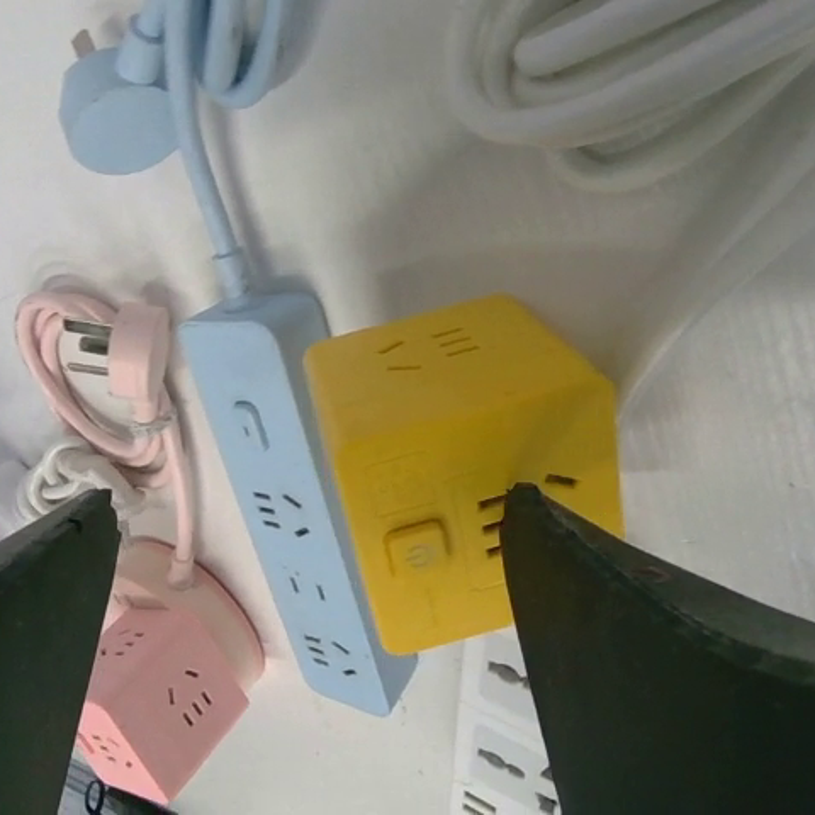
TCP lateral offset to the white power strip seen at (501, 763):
67mm to the right
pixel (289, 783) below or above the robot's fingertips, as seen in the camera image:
below
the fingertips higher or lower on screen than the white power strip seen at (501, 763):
higher
